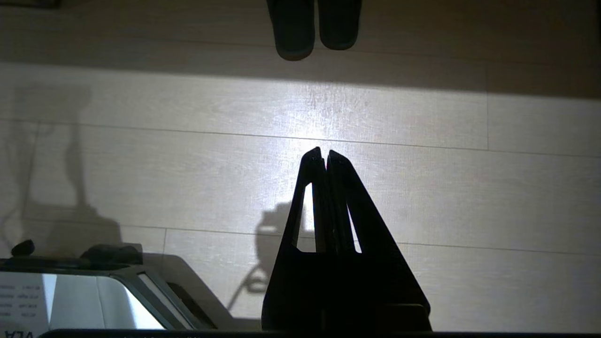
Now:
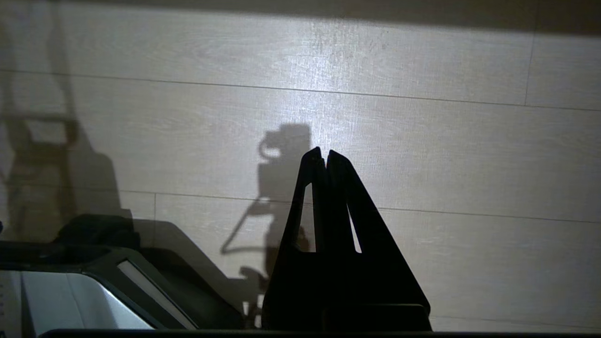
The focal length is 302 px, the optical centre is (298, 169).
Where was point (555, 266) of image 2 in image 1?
[538, 297]
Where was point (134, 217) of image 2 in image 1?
[144, 251]
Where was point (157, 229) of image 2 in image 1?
[165, 263]
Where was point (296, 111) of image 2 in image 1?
[294, 156]
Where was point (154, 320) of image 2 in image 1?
[167, 323]
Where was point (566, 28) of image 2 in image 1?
[511, 89]
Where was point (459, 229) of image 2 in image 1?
[445, 261]
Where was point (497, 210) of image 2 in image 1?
[477, 242]
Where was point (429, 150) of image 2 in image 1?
[410, 189]
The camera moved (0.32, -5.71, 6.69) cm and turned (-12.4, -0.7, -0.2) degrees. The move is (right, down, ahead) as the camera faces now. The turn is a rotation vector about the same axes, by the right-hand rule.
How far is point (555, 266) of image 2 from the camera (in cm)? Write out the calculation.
Same point in image 1: (538, 297)
Lens distortion: too large to triangulate
Depth by eye ≈ 54.1 cm
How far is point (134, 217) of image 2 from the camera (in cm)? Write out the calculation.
Same point in image 1: (144, 251)
Lens distortion: small
Corrected for the turn = (144, 251) rotated by (12.4, 0.7, 0.2) degrees = (154, 183)
Parallax in y = 183 − 217 = -34 px
Pixels from centre = 183 − 169 = 14 px
Depth = (focal length × move down − pixels from centre × move ahead) / parallax = (302 × (-5.71) − 14 × 6.69) / (-34) = (-1724.42 − 93.66) / (-34) = -1818.08 / (-34) = 53.5 cm
